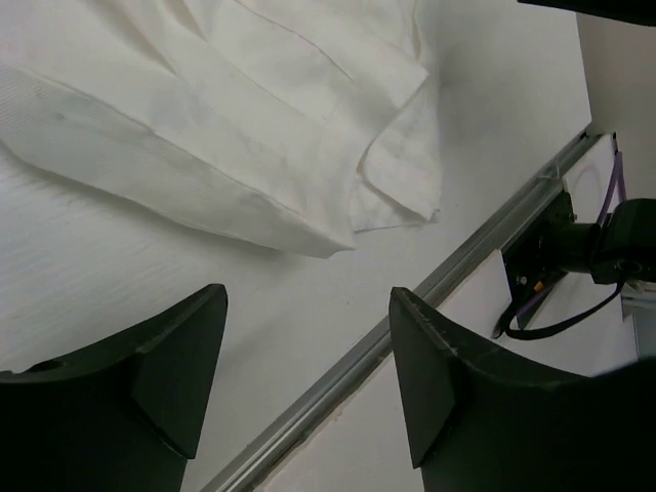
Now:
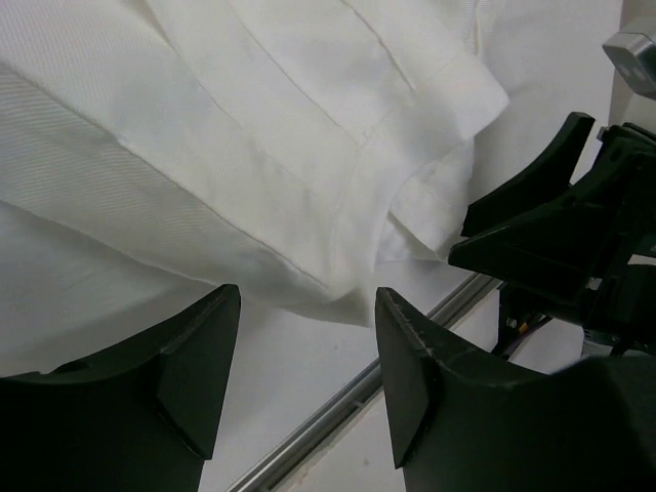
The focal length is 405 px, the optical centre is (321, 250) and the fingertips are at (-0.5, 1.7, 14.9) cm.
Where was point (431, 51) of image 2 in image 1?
[359, 50]
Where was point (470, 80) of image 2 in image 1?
[393, 64]
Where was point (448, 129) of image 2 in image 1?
[384, 101]
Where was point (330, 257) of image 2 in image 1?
[308, 202]
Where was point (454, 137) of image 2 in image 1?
[390, 107]
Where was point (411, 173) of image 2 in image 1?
[369, 142]
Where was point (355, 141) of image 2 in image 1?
[318, 124]
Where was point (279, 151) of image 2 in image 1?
[260, 135]
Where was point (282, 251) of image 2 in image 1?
[269, 195]
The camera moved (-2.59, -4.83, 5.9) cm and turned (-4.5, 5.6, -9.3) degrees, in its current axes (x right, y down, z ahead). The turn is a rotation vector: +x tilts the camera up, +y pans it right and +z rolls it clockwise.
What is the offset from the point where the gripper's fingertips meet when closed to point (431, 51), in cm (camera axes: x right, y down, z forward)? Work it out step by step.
In image 1: (359, 50)
Lens distortion: small
Corrected for the turn = (359, 50) rotated by (4.5, -5.6, 9.3) degrees = (356, 17)
Parallax in x = 356 - 431 = -75 px
Pixels from centre = 356 - 321 = 35 px
Depth = (focal length * move right - pixels from centre * move ahead) / parallax = (405 * (-2.59) - 35 * 5.9) / (-75) = (-1048.95 - 206.5) / (-75) = -1255.45 / (-75) = 16.7 cm
Right of the camera = (x - centre x) * depth / focal length = (431 - 321) * 16.7 / 405 = 4.5 cm
Down from the camera = (y - centre y) * depth / focal length = (51 - 250) * 16.7 / 405 = -8.2 cm
From the fingertips = (right, down, depth) - fingertips = (4.5, -8.2, 16.7) - (-0.5, 1.7, 14.9) = (5.0, -9.9, 1.8) cm
Between the fingers? no
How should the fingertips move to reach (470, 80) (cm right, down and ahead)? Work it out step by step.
In image 1: (393, 64)
Lens distortion: small
Corrected for the turn = (393, 64) rotated by (4.5, -5.6, 9.3) degrees = (387, 39)
Parallax in x = 387 - 470 = -83 px
Pixels from centre = 387 - 321 = 66 px
Depth = (focal length * move right - pixels from centre * move ahead) / parallax = (405 * (-2.59) - 66 * 5.9) / (-83) = (-1048.95 - 389.4) / (-83) = -1438.35 / (-83) = 17.3 cm
Right of the camera = (x - centre x) * depth / focal length = (470 - 321) * 17.3 / 405 = 6.4 cm
Down from the camera = (y - centre y) * depth / focal length = (80 - 250) * 17.3 / 405 = -7.3 cm
From the fingertips = (right, down, depth) - fingertips = (6.4, -7.3, 17.3) - (-0.5, 1.7, 14.9) = (6.9, -9.0, 2.4) cm
Between the fingers? no
